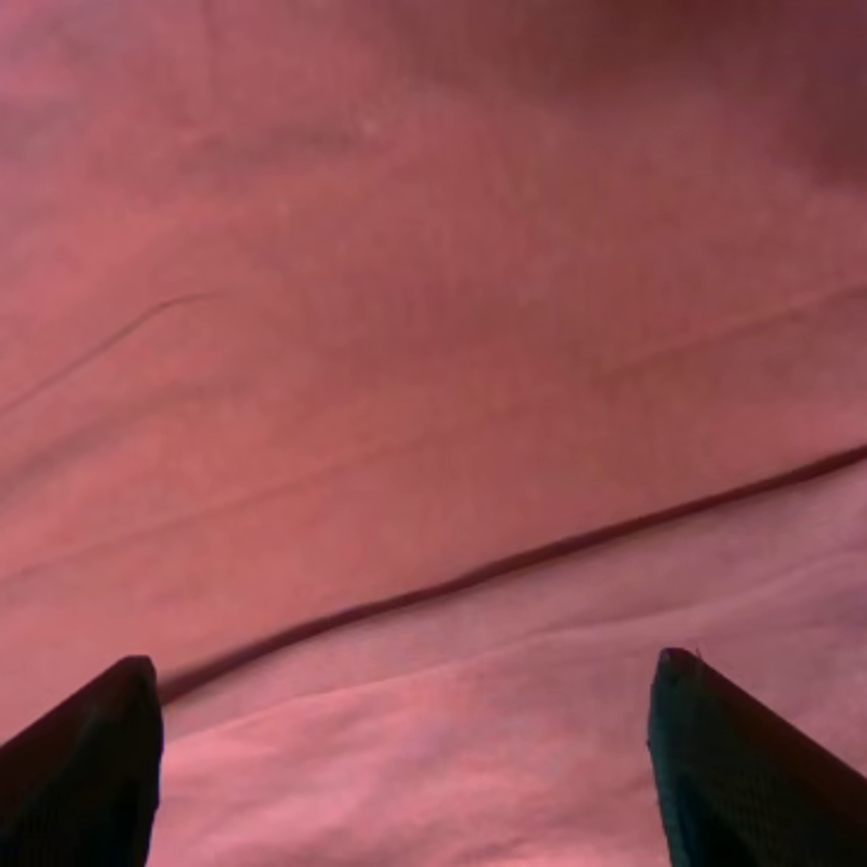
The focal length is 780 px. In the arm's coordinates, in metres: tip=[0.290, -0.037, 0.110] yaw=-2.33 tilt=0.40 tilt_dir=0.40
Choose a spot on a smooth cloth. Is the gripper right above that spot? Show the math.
Smooth cloth: at (292, 328)
Where the gripper would land: (572, 446)
Offset right in the picture ≈ -0.082 m
Offset up in the picture ≈ 0.027 m
Picture right, in the arm's axes = (cos(yaw), sin(yaw)) = (cos(-2.33), sin(-2.33)) = (-0.688, -0.725)
Picture up, in the arm's axes = (-sin(yaw), cos(yaw)) = (0.725, -0.688)
Move = offset right × picture right + offset up × picture up = -0.082 × (-0.688, -0.725) + 0.027 × (0.725, -0.688) = (0.076, 0.041) m
Goal = tip + move = (0.290, -0.037) + (0.076, 0.041) = (0.366, 0.004) m
Distance to move = √(0.076² + 0.041²) = 0.086 m
Lined up (within 0.02 m)? 0.086 ≥ 0.02, so no
